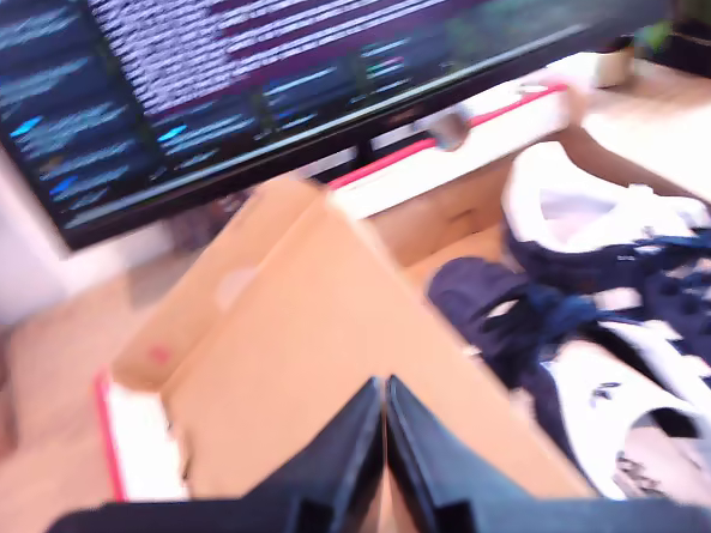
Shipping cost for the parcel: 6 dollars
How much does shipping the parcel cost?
6 dollars
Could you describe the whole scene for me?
An open cardboard box with red and white edges sits on a wooden surface, holding a pair of navy and white shoes. Behind it is a monitor filled with lines of text, and dark gripper fingers reach in from the bottom. The picture is tilted and rather blurry.
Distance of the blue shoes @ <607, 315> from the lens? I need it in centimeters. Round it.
30 cm
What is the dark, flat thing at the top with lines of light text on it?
A computer monitor
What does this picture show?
It shows a gripper in front of an open cardboard box of navy and white shoes, with a computer screen behind it.
